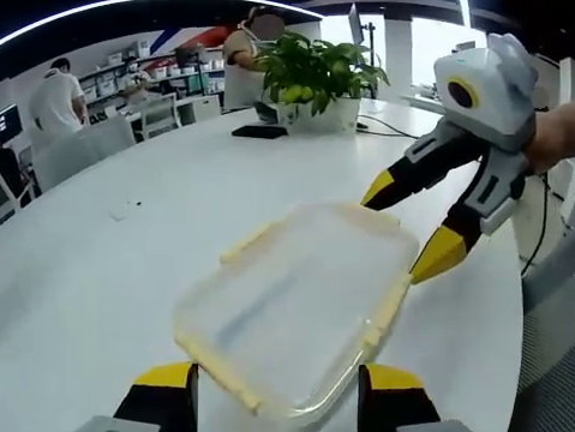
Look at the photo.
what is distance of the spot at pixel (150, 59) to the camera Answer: ~4.359 m
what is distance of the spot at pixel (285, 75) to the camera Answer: ~0.656 m
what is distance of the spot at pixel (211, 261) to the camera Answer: ~0.271 m
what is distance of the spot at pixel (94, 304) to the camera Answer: ~0.213 m
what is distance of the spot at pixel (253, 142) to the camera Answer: ~0.670 m
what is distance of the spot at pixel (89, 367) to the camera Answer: ~0.147 m
